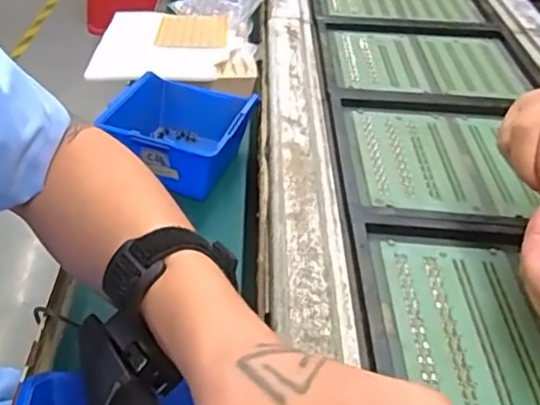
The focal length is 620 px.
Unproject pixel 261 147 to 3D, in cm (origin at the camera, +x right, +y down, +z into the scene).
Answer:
(-0.9, -4.9, 54.9)

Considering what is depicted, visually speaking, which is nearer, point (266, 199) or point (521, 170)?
point (521, 170)

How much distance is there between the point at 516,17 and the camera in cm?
78.1

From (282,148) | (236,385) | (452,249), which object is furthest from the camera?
(282,148)

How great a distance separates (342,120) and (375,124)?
1.17 inches

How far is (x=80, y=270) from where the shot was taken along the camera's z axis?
1.203 ft

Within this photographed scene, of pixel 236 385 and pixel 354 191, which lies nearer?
pixel 236 385

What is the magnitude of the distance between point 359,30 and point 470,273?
381 millimetres

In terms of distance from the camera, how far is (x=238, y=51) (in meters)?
0.729

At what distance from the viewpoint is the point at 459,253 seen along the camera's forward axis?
46.6cm

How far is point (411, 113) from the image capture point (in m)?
0.607

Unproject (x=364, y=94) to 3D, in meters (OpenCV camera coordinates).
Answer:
(0.090, -0.106, 0.620)

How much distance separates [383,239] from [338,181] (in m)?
0.064

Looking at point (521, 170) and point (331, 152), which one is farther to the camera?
point (331, 152)

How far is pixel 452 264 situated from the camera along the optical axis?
0.459 meters

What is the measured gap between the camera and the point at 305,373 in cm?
21.8

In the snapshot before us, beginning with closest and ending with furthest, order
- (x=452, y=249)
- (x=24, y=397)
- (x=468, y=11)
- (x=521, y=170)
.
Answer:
(x=24, y=397)
(x=521, y=170)
(x=452, y=249)
(x=468, y=11)

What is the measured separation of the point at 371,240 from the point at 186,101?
27.5 centimetres

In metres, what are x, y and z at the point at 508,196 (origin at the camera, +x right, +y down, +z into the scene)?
(0.183, -0.006, 0.525)

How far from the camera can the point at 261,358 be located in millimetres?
227

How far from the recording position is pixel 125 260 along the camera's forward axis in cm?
29.8

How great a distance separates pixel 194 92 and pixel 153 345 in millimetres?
395

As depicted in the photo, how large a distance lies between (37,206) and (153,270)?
125 mm
